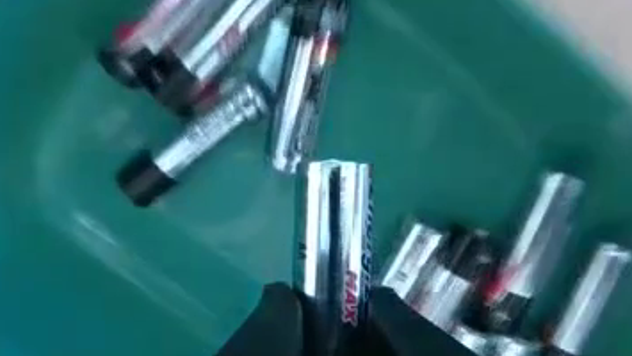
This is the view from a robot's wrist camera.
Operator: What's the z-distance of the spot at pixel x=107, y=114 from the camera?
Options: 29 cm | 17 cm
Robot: 17 cm
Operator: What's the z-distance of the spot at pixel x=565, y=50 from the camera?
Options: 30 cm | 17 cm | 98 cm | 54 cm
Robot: 17 cm
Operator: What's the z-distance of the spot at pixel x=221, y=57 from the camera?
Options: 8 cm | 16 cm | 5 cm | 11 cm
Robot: 16 cm
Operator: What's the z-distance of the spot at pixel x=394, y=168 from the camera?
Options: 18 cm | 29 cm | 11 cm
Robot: 18 cm
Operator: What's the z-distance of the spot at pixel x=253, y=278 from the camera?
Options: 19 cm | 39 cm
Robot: 19 cm
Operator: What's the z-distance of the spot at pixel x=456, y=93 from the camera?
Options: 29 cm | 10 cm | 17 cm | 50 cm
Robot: 17 cm
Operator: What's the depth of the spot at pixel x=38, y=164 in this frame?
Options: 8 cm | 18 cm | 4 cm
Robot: 18 cm
